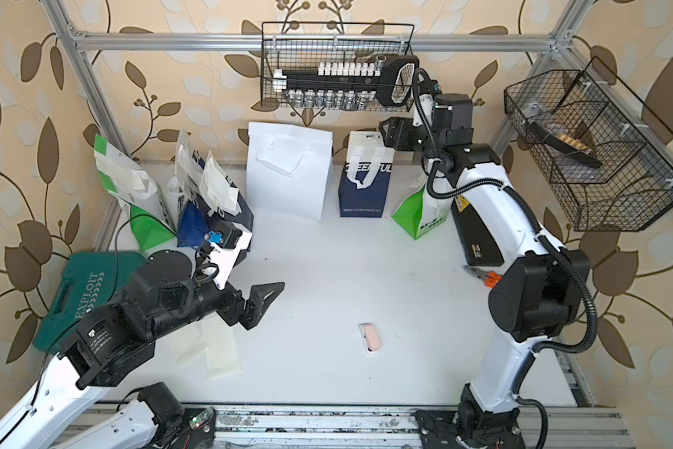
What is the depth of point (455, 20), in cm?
90.7
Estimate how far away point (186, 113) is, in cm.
113.1
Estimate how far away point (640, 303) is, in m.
0.729
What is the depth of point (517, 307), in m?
0.505
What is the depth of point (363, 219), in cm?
108.0
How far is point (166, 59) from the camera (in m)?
0.994
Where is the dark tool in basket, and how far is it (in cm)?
(563, 144), 75.0 cm
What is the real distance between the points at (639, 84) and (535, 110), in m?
0.181
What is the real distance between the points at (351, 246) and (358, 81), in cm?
45.4
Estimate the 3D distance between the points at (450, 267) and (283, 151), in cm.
53.4
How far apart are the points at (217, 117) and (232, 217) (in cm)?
36.6
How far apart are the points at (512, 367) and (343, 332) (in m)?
0.370
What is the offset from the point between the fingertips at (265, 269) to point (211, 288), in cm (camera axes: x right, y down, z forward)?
-7.2, 1.0, -9.2
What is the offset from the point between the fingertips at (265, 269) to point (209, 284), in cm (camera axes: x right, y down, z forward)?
-7.6, 0.4, -9.1
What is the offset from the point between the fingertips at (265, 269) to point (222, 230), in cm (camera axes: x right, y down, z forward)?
-5.5, -7.4, -11.0
